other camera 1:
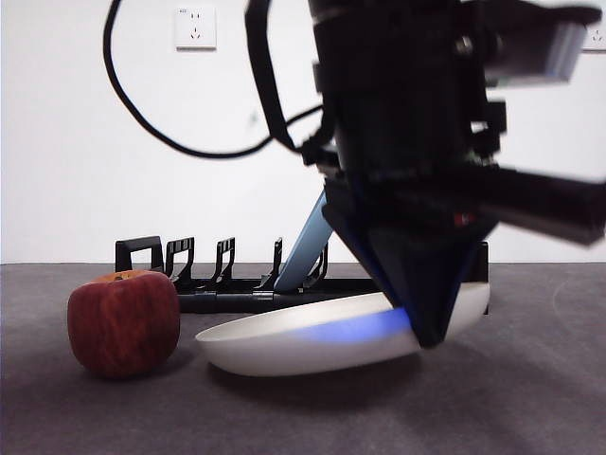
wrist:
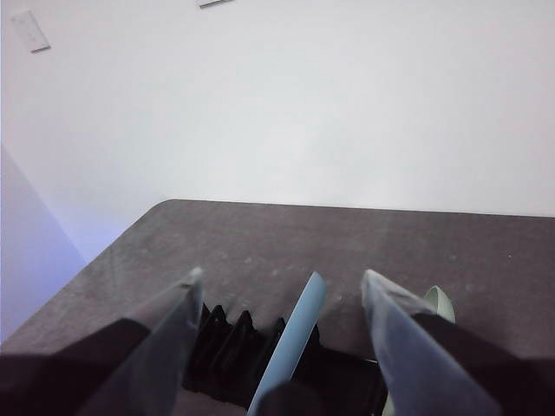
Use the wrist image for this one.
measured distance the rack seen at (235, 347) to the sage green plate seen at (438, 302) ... 0.343 m
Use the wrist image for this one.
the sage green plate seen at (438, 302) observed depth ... 0.402 m
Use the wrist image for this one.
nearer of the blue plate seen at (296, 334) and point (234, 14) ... The blue plate seen at (296, 334)
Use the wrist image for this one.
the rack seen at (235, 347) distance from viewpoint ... 0.620 m
